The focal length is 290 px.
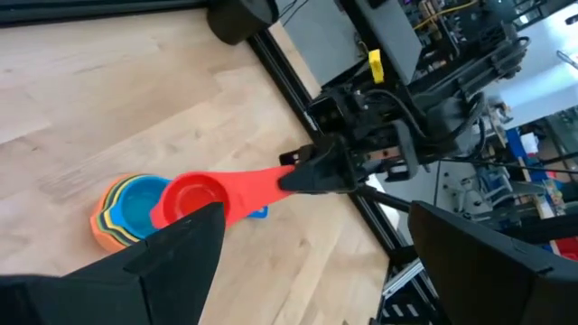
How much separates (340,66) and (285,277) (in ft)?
9.740

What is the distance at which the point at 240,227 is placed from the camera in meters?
0.452

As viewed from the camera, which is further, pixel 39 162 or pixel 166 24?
pixel 166 24

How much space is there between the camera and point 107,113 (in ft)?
1.184

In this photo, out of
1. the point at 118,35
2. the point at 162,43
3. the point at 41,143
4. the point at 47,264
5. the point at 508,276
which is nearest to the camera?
the point at 508,276

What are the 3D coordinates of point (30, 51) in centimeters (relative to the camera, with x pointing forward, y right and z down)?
(32.2, -29.0, -12.6)

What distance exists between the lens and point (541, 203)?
392.4cm

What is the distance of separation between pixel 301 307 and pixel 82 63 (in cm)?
47.3

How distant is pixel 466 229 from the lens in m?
0.079

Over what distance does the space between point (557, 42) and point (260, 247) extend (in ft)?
19.081

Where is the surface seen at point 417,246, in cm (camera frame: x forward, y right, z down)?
(10.2, 4.4, 2.8)

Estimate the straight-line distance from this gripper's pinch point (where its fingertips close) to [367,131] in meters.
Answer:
0.215

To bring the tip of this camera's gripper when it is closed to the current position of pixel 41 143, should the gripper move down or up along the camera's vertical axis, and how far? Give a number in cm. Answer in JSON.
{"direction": "up", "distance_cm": 4.2}

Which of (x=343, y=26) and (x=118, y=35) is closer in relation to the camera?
(x=118, y=35)

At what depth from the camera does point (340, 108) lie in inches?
12.52

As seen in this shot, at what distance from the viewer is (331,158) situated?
0.301 m

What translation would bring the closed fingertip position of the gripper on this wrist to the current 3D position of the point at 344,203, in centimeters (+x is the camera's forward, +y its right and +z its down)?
(58.5, 11.6, 7.2)

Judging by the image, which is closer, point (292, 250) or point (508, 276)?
point (508, 276)

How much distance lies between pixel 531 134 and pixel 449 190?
1738 millimetres

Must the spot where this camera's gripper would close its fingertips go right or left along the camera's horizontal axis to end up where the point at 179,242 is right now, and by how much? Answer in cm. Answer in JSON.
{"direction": "left", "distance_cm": 3.8}

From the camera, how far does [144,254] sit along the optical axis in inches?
2.59

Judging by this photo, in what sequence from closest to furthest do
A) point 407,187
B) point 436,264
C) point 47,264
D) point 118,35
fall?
point 436,264 → point 47,264 → point 118,35 → point 407,187

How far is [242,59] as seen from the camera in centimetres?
60.0

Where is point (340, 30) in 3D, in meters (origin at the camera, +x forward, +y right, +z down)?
(3.473, 0.580, -1.610)

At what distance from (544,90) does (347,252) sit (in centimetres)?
558.6

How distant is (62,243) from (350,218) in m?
0.550

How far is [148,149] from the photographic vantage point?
38.6 centimetres
